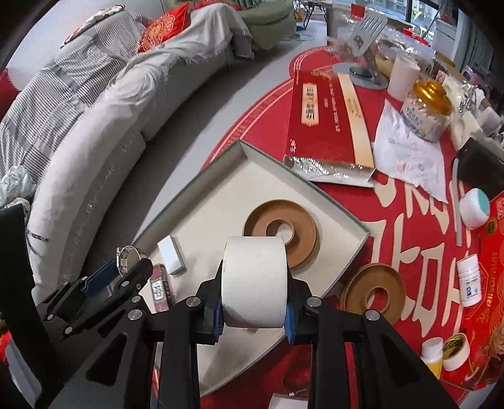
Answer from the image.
Q: Quick check: width of the tape roll seen at x=254, y=263 in m? Tell me briefly.
A: The tape roll seen at x=254, y=263: about 0.028 m.
